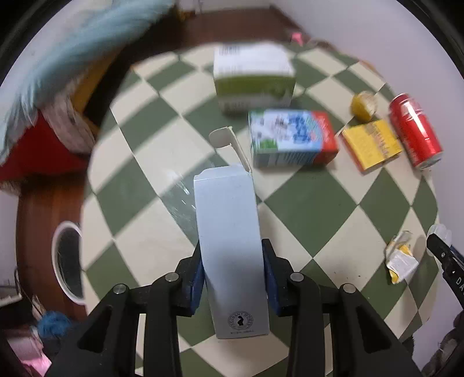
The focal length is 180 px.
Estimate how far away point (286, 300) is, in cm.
6.4
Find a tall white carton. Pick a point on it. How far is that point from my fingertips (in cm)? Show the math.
Where the fingertips would meet: at (233, 243), depth ≈ 13.1 cm
Tall white carton: at (230, 244), depth ≈ 9.4 cm
Forward = object depth − fingertip depth = 9.4 − 13.1 = -3.7 cm
Right of the fingertips ≈ -0.1 cm
Down from the fingertips ≈ -0.9 cm
Total distance = √(forward² + right² + down²) = √((-3.7)² + (-0.1)² + (-0.9)²) = 3.8 cm
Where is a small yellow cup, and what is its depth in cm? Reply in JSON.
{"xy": [364, 106], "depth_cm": 16.6}
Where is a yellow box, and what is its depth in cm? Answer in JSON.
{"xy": [373, 143], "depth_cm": 16.9}
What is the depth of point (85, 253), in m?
0.171
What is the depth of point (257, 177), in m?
0.180
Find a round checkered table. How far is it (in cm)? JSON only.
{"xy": [333, 208], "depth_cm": 16.6}
